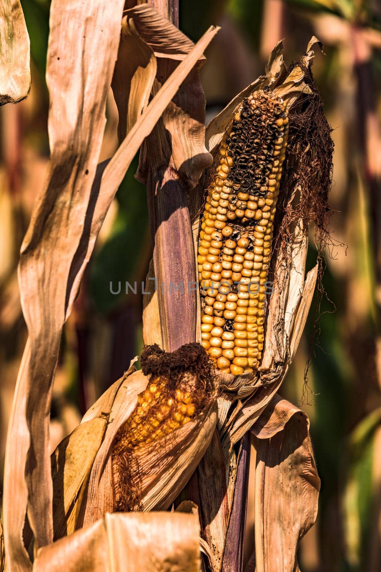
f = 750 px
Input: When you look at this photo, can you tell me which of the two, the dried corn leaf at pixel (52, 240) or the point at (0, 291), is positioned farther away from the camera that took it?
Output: point at (0, 291)
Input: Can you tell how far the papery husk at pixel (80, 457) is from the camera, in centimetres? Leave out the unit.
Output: 43.5
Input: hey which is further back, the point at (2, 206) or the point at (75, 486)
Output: point at (2, 206)
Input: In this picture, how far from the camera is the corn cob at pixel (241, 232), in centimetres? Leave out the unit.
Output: 46.6
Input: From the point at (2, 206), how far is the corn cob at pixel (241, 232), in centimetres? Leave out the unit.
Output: 25.6
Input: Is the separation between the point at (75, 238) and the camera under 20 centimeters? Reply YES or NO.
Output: NO
